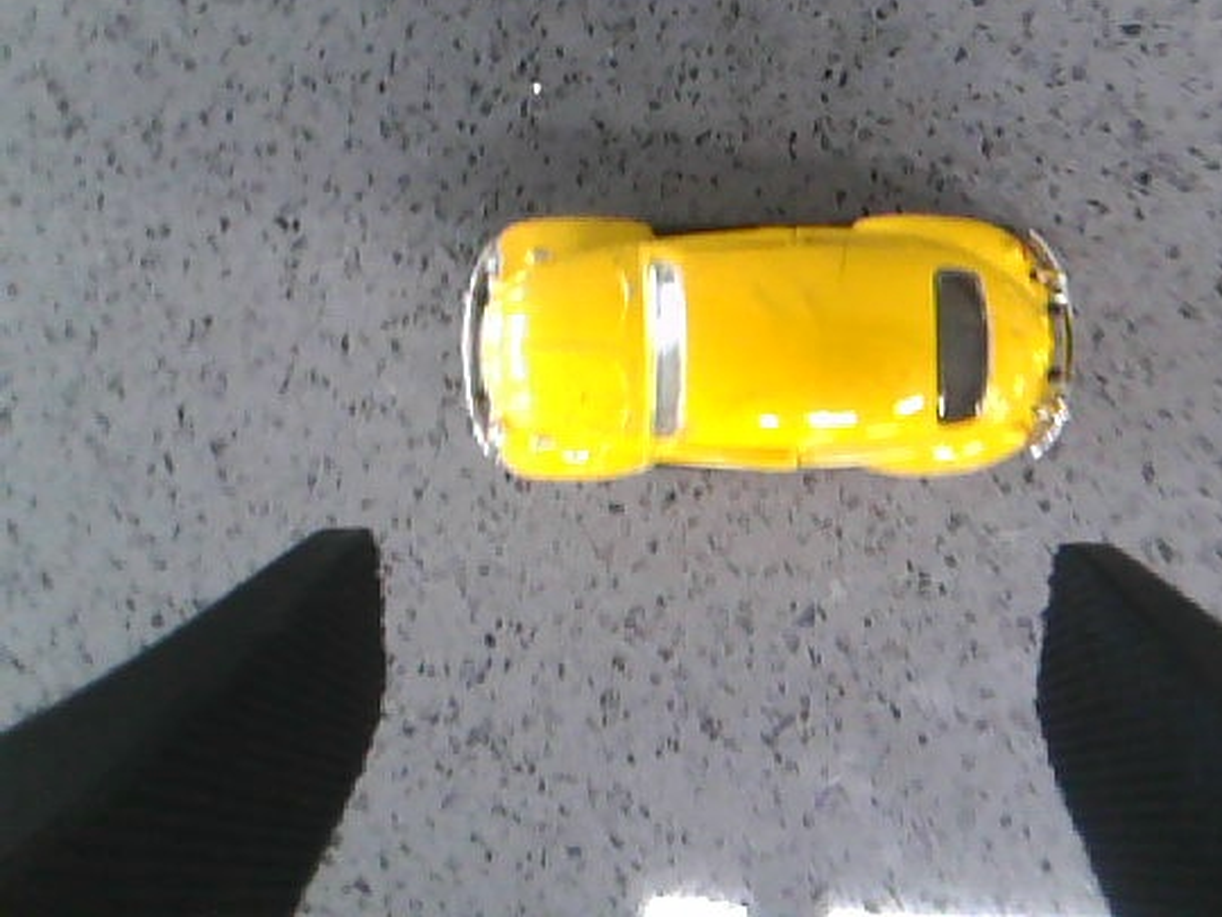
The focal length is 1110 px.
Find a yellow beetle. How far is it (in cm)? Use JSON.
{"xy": [897, 345], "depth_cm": 18.5}
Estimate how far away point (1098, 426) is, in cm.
21.7
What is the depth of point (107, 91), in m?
0.227
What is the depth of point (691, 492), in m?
0.222
